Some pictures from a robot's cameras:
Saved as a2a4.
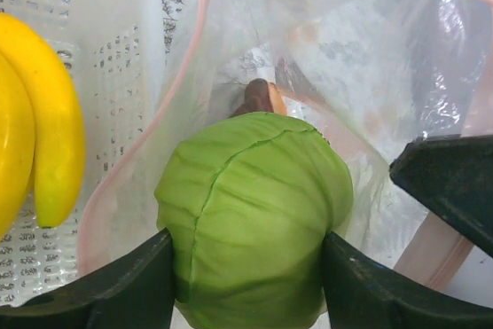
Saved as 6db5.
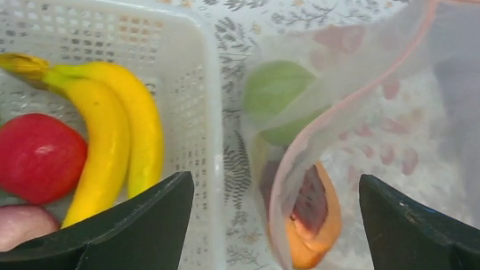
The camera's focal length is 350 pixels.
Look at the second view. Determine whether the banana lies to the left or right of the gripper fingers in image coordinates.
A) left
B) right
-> A
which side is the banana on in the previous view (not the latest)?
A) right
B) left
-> B
